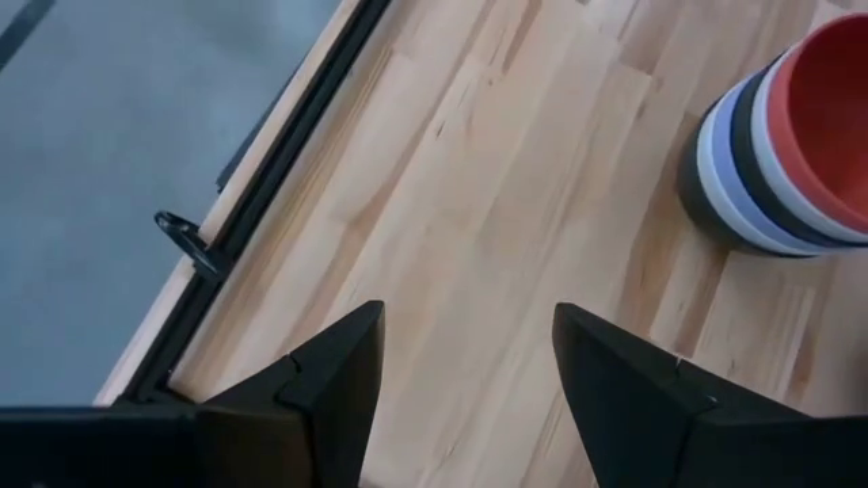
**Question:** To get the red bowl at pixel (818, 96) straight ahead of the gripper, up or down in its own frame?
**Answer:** up

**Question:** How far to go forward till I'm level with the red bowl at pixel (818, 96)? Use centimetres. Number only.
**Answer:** 24.7

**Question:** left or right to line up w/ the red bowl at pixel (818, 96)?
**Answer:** right

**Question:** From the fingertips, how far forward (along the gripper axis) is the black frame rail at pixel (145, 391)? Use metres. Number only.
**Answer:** 0.199

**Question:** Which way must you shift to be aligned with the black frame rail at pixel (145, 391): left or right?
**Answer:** left

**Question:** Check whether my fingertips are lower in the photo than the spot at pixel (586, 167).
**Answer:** yes

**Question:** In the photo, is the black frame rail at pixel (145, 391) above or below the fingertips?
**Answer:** below

